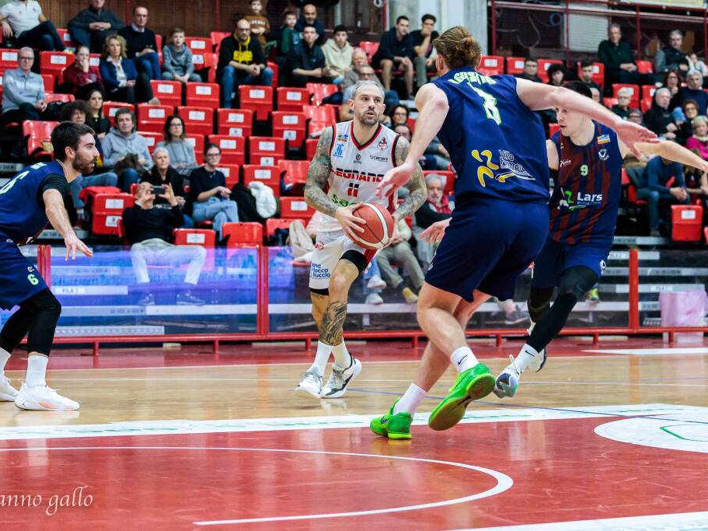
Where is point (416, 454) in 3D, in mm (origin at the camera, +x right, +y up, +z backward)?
(281, -843, -4685)

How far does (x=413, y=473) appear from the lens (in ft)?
13.6

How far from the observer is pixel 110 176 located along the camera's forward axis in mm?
13979

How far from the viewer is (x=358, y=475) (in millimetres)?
4098

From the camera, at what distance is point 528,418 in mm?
5883

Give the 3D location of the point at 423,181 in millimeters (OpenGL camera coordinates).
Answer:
(504, 612, -7647)

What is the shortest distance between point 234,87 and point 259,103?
0.55 metres

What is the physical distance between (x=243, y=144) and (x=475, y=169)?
467 inches

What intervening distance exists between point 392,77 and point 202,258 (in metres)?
7.64

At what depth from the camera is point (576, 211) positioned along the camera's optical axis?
7440mm

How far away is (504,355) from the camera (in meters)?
11.8

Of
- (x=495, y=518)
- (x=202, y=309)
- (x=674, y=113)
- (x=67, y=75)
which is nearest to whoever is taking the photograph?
(x=495, y=518)

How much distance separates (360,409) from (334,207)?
140cm

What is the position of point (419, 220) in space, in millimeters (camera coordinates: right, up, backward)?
(885, 611, -14222)

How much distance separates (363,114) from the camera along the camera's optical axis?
290 inches

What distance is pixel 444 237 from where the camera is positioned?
4959mm

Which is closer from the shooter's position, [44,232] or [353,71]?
[44,232]

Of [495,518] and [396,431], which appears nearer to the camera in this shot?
[495,518]

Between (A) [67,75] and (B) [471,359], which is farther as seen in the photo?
(A) [67,75]

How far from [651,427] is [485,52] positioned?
57.6 ft

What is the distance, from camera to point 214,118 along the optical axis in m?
17.2

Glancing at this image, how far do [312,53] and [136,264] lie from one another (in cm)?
729

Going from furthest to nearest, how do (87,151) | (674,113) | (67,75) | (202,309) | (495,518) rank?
(674,113)
(67,75)
(202,309)
(87,151)
(495,518)
